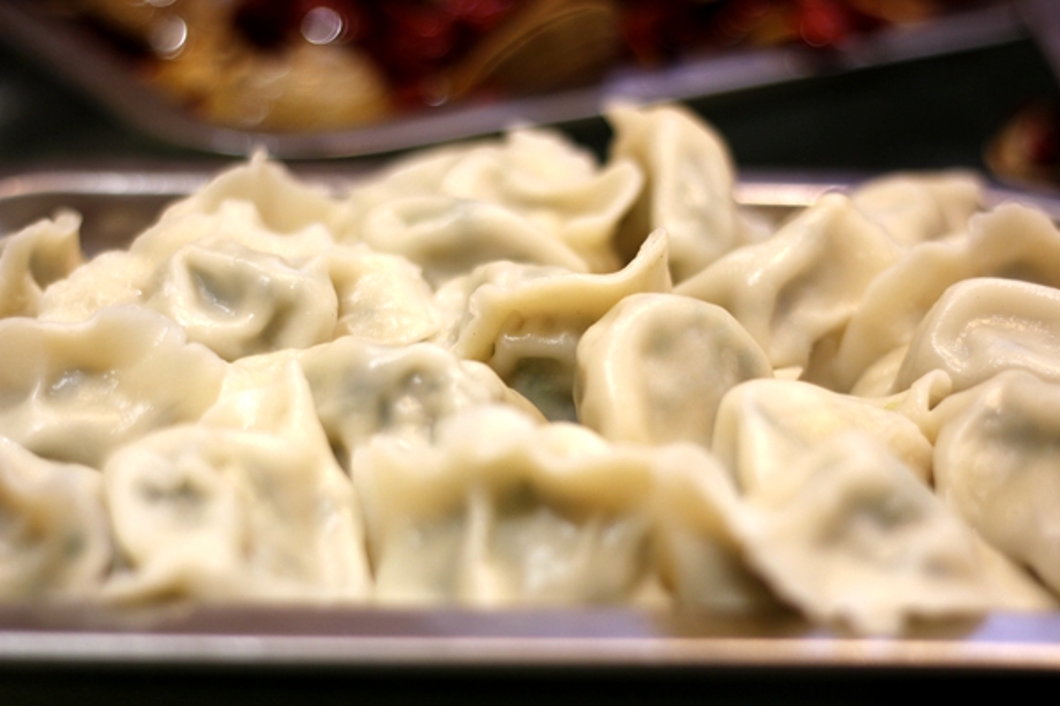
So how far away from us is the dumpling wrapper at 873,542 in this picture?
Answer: 11.3 inches
